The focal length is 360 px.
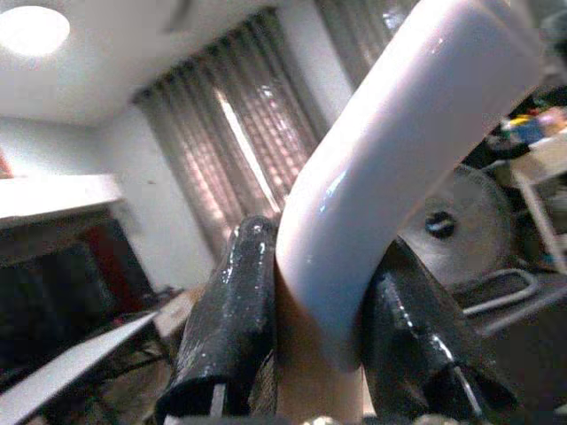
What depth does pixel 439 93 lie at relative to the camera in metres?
0.060

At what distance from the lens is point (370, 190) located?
0.062 metres

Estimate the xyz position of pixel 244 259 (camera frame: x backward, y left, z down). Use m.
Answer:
(-0.068, 0.007, 0.010)

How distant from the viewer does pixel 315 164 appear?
0.227 feet

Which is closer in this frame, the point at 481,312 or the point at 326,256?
the point at 326,256

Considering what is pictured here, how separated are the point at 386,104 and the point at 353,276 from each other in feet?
0.101

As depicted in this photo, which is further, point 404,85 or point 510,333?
point 510,333

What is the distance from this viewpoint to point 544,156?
1.139m

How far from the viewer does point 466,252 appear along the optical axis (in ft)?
3.353

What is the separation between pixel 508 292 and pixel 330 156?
1.196m

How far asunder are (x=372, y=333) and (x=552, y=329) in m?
1.138

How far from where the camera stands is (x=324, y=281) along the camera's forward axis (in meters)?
0.066

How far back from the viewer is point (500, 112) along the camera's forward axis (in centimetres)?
6.6

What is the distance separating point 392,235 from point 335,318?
0.019 m

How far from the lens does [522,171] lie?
1.155 meters

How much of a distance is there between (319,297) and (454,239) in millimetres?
1078

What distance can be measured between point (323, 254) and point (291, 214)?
0.44 inches

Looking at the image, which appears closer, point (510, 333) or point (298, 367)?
point (298, 367)

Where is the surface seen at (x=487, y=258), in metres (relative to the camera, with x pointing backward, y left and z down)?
(-1.019, -0.582, 0.142)

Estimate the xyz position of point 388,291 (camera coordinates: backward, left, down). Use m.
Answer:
(-0.062, -0.018, 0.014)

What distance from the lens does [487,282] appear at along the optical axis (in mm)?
1032
